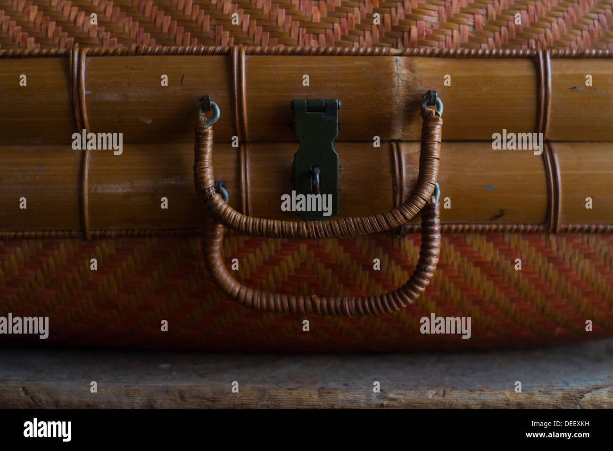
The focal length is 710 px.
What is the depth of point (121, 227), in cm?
38.1
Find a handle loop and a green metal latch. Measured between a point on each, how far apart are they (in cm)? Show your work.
Handle loop: pixel (318, 226), depth ≈ 35.1 cm
Green metal latch: pixel (316, 157), depth ≈ 37.6 cm
Offset in the image plane ≈ 3.6 cm
Depth offset = 37.6 − 35.1 = 2.5 cm
Straight-line distance = √(offset in the image plane² + depth offset²) = √(3.6² + 2.5²) = 4.4 cm
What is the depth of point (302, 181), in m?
0.376
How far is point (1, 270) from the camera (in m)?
0.386
